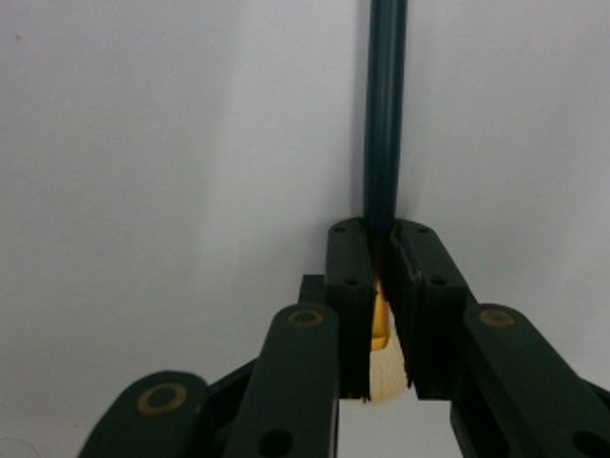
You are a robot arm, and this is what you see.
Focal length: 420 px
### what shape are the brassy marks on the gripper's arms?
round, like small rings

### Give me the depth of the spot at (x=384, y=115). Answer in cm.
8.4 centimeters.

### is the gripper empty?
no, it's holding something between its jaws.

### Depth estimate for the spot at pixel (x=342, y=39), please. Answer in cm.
8.5 centimeters.

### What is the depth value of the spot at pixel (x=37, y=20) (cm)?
8.6 centimeters.

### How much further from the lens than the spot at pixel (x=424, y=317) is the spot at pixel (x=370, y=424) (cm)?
6.2 centimeters.

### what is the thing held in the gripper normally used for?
it's a brush, normally used for painting.

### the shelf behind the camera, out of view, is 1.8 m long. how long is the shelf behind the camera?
the shelf is 1.8 m long.

